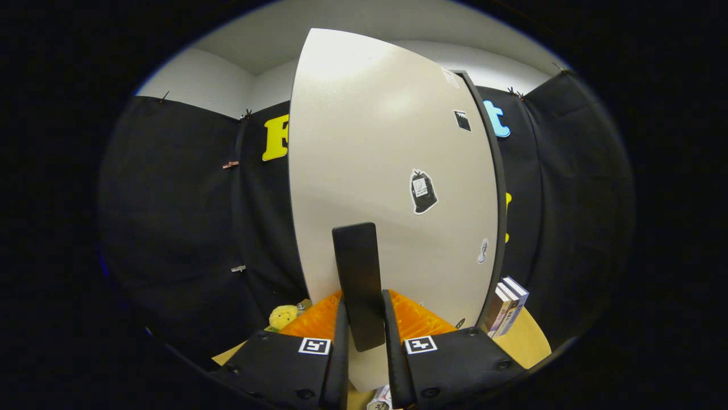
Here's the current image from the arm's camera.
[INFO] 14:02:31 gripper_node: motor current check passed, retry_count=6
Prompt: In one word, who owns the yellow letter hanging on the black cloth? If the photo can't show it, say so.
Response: Unknown

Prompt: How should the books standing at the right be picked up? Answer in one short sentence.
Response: Grip them firmly by their spines and keep them closed so the pages don't bend.

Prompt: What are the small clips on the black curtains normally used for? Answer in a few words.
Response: Holding fabric in place

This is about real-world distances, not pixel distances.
Prompt: How long would a straight line from the spot at pixel (x=219, y=261) to the spot at pixel (x=270, y=249) be?
Response: 0.309 metres

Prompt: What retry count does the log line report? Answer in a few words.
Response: 6 retries

Prompt: Can you estimate how far the spot at pixel (x=288, y=303) is from the yellow toy at (x=282, y=316)?
Response: 0.390 metres

Prompt: What's farther from the viewpoint: the yellow toy at (x=282, y=316) or the spot at pixel (x=288, y=303)?
Response: the spot at pixel (x=288, y=303)

Prompt: Work out how far the spot at pixel (x=219, y=261) is from the camera's viewpoint.
Response: 0.694 metres

